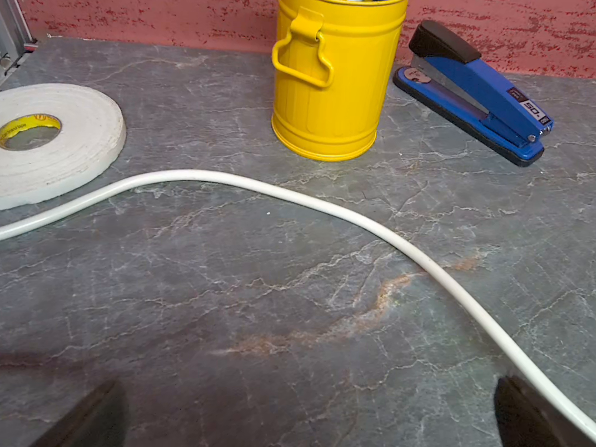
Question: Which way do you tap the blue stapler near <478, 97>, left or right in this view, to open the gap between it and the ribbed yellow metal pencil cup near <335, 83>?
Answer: Right

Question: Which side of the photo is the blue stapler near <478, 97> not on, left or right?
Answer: Left

